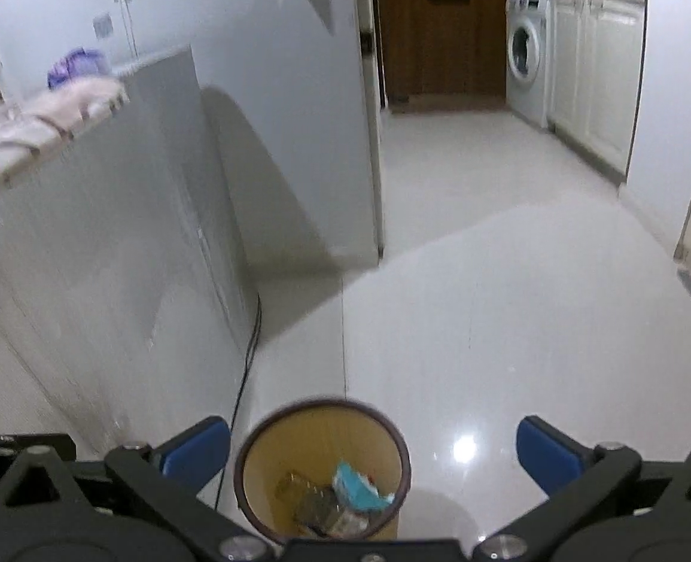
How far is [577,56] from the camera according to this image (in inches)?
68.83

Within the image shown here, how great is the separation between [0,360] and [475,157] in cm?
210.6

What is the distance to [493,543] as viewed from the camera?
0.054 metres

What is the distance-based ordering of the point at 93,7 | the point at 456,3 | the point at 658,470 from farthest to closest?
1. the point at 456,3
2. the point at 93,7
3. the point at 658,470

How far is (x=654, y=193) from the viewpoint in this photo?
134.4 cm

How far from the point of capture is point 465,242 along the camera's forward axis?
4.750ft

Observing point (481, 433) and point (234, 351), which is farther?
point (234, 351)

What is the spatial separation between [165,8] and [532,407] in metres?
1.308

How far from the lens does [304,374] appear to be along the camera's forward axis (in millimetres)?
1052

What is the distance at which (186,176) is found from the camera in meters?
0.822

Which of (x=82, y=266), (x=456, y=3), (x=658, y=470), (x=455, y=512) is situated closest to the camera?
(x=658, y=470)

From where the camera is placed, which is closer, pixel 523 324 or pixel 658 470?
pixel 658 470

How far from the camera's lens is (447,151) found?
2145mm

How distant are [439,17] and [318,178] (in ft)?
7.264

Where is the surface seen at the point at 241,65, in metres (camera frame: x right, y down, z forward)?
(-0.269, -0.548, 1.017)

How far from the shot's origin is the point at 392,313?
47.03 inches

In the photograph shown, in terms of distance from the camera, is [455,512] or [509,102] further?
[509,102]

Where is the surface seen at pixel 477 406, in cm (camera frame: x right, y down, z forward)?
(28.8, 27.4, 91.5)

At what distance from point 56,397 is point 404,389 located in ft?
2.456

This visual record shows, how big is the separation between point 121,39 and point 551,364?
138.3 cm

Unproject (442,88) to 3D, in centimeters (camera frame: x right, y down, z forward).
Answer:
(67.7, -139.9, 295.6)

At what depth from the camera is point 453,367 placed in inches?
39.91

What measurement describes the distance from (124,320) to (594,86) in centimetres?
203.9
